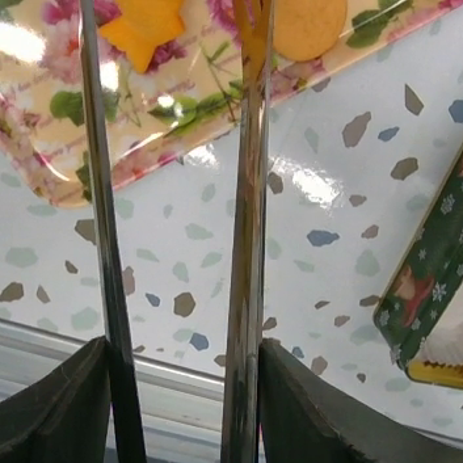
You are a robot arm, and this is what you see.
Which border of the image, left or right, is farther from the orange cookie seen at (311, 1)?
Left
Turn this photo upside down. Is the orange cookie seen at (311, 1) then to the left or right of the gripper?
Left
